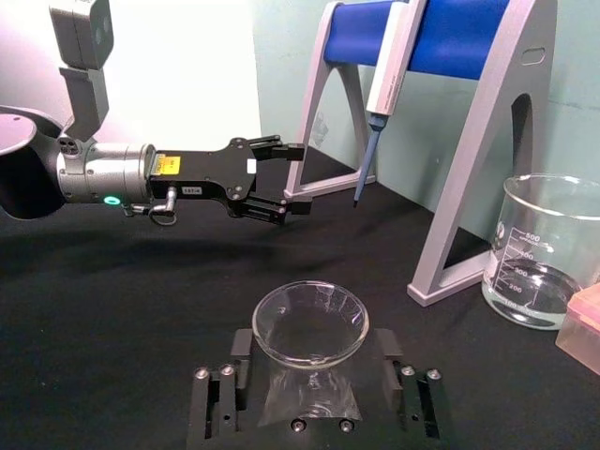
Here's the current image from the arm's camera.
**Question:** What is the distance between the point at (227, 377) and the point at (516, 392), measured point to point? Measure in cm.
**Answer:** 24.9 cm

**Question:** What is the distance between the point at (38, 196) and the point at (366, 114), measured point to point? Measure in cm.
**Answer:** 48.3 cm

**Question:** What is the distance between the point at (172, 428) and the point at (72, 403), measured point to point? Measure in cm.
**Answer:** 8.5 cm

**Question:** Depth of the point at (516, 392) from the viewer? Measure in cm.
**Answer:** 27.7 cm

